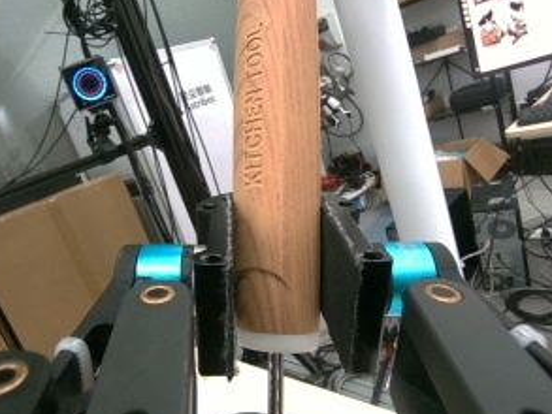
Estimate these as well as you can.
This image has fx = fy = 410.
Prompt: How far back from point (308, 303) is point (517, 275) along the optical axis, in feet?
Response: approximately 4.6 ft

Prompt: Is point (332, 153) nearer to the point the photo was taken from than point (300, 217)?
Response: no

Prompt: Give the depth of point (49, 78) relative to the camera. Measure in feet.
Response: approximately 7.7 ft

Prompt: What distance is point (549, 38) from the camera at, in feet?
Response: approximately 4.1 ft

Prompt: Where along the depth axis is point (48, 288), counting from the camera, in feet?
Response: approximately 5.5 ft

